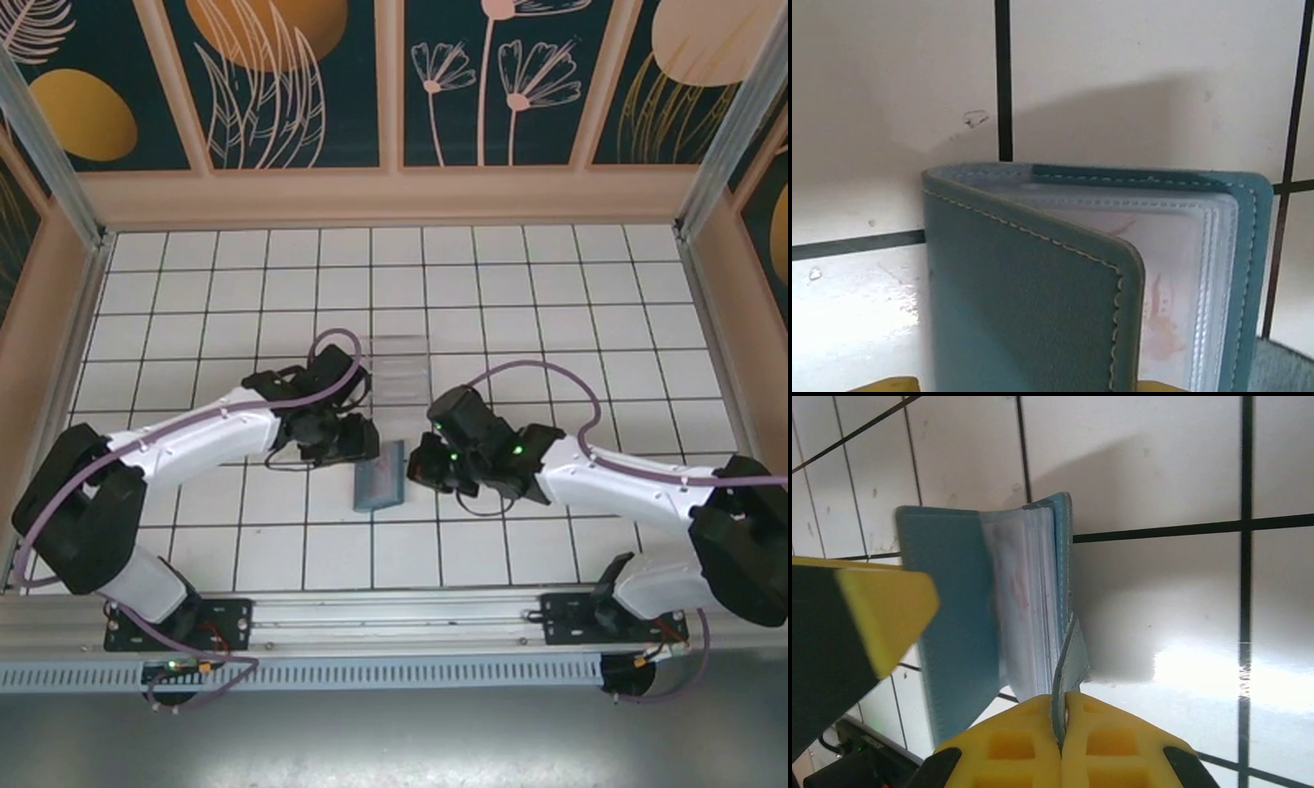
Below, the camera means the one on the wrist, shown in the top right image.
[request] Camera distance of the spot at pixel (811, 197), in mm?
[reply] 125 mm or so.
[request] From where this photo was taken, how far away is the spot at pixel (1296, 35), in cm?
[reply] I'd estimate 17.1 cm.
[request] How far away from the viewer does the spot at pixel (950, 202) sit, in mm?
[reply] 116 mm or so.
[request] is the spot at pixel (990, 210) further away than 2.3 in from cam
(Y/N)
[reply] Y
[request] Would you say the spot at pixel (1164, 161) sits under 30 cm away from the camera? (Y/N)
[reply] Y
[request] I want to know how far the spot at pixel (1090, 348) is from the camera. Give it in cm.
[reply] The camera is 8.2 cm from the spot at pixel (1090, 348).
